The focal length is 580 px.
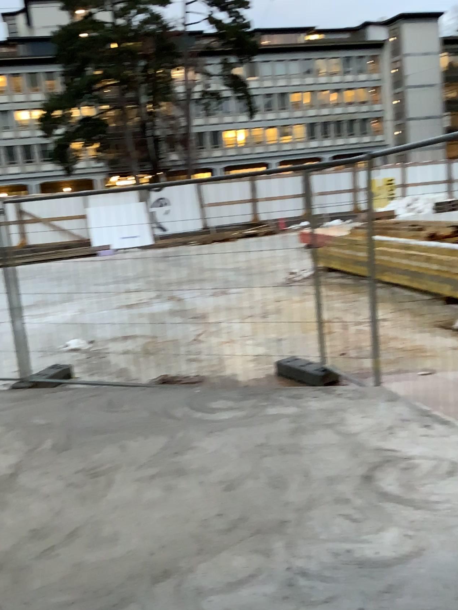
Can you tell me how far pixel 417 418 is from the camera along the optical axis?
360 centimetres

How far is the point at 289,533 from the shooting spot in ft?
8.16

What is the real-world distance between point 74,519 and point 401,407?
7.15 feet

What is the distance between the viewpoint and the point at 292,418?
3.90 metres

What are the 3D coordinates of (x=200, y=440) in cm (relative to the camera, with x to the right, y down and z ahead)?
(-19, 87, 370)

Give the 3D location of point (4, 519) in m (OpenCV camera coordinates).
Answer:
(-1.16, 1.11, 2.96)

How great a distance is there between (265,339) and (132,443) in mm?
1563

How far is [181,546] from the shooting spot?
248cm

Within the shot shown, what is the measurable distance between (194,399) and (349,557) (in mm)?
2451

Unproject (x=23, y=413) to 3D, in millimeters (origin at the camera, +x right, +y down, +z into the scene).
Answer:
(-1692, 893, 4718)

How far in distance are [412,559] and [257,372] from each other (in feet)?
8.85

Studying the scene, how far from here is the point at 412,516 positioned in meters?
2.51

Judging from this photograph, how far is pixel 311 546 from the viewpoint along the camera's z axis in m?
2.36

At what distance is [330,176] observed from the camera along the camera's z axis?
4.49m

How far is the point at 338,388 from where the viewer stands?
4.44m

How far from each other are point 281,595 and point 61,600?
2.76 feet

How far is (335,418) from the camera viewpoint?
3.79m
